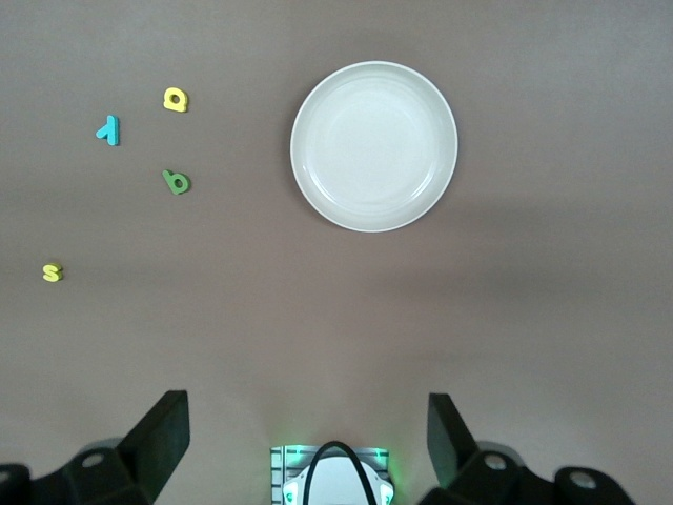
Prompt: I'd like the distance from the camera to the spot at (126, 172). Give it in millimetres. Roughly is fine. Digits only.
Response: 511

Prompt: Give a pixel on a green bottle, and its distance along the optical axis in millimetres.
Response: Not visible

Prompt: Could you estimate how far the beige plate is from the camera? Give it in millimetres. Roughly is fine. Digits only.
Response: 499

